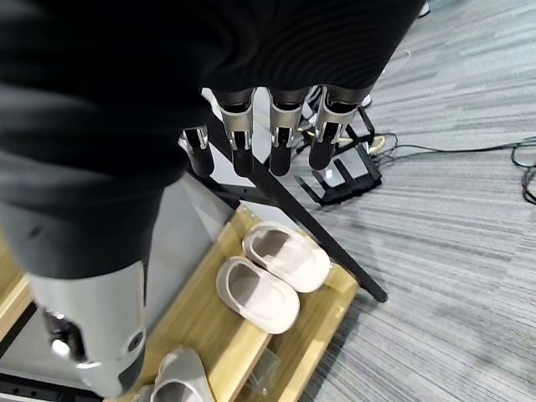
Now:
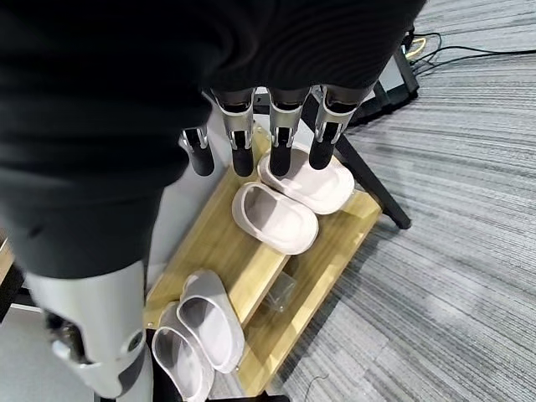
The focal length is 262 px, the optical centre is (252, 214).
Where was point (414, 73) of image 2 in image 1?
[377, 164]
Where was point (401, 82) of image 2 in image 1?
[366, 172]
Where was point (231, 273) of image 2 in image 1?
[212, 351]
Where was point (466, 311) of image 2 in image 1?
[449, 389]
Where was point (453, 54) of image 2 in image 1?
[408, 151]
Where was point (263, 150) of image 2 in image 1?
[247, 228]
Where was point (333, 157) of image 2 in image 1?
[311, 236]
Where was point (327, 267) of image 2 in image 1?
[310, 343]
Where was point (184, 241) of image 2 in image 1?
[166, 315]
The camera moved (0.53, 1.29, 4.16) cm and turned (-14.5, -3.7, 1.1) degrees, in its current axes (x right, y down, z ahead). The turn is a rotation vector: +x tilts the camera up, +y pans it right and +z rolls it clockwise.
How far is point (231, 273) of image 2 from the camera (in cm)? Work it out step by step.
In image 1: (212, 351)
Lens distortion: small
Corrected for the turn = (212, 351) rotated by (14.5, 3.7, -1.1) degrees = (234, 275)
Disparity in x = 234 − 231 = 3 px, too small to triangulate
Depth by eye ≈ 57.7 cm
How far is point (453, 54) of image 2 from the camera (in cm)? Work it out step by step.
In image 1: (408, 151)
Lens distortion: small
Corrected for the turn = (408, 151) rotated by (14.5, 3.7, -1.1) degrees = (448, 66)
Disparity in y = 66 − 54 = 12 px
Pixels from centre = 66 − 214 = -148 px
Depth = (focal length × move down − pixels from centre × move ahead) ÷ disparity = (262 × 1.29 − (-148) × 4.16) ÷ 12 = (337.98 − (-615.68)) ÷ 12 = 953.66 ÷ 12 = 79.5 cm
